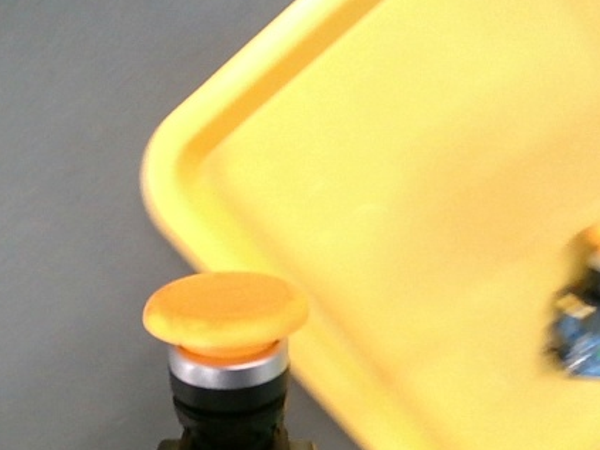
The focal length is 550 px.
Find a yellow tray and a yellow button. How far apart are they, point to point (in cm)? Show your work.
Yellow tray: pixel (413, 144), depth ≈ 27.9 cm
Yellow button: pixel (230, 317), depth ≈ 12.2 cm
Difference across the image ≈ 11.6 cm
Depth difference = 27.9 - 12.2 = 15.7 cm
Straight-line distance = √(difference across the image² + depth difference²) = √(11.6² + 15.7²) = 19.5 cm
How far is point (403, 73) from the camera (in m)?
0.268
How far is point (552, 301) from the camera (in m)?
0.307
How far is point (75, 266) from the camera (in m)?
0.299
